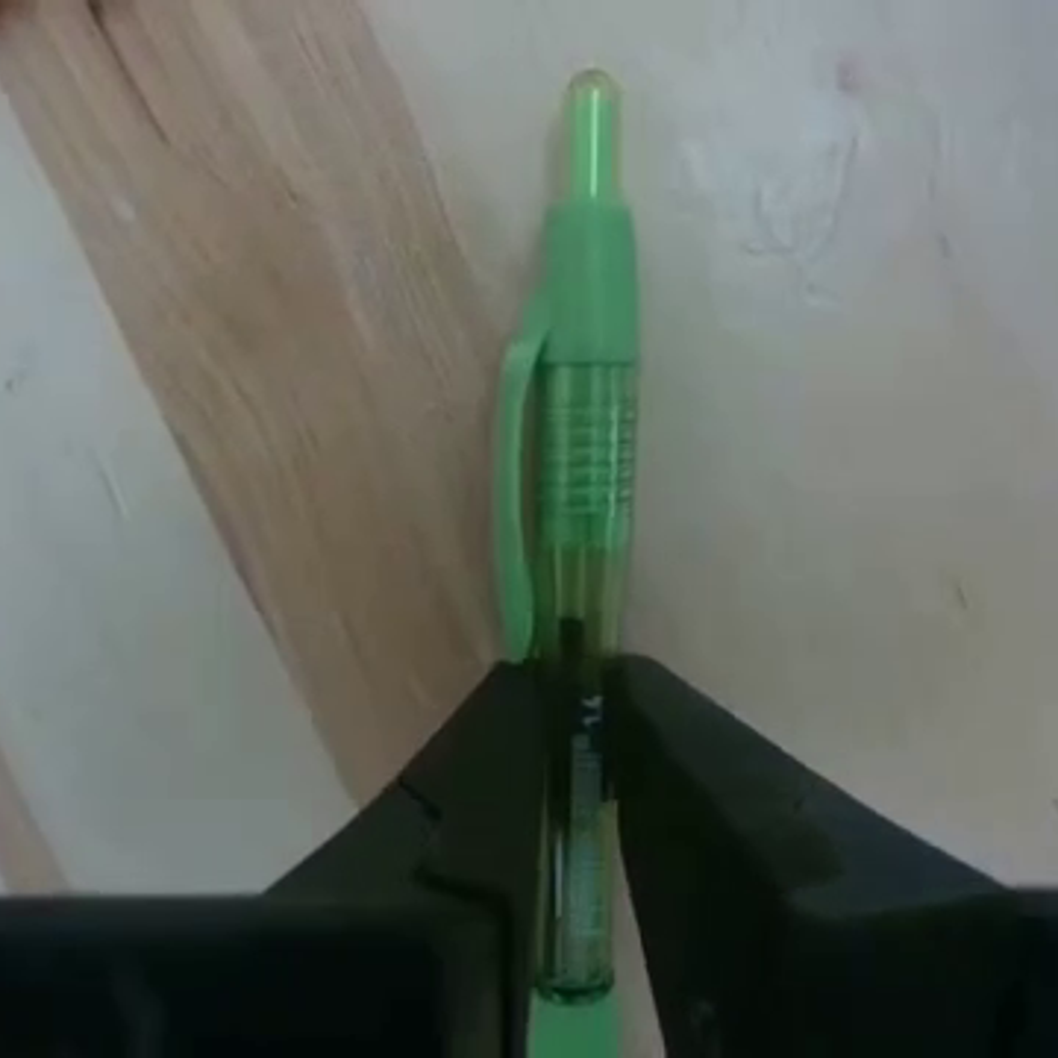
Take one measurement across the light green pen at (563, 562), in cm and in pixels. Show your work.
Real span ≈ 1.4 cm
Edges: (497, 560), (626, 564)
Apparent span = √((626 − 497)² + (564 − 560)²) = 129 px
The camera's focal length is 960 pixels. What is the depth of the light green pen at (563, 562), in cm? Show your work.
Depth = focal length × real span ÷ apparent span = 960 × 1.4 ÷ 129 = 10.4 cm
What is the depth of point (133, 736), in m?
0.107
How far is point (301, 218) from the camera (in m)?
0.099
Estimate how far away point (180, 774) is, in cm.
10.8
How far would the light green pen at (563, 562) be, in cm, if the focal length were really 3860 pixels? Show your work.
Depth = focal length × real span ÷ apparent span = 3860 × 1.4 ÷ 129 = 41.9 cm
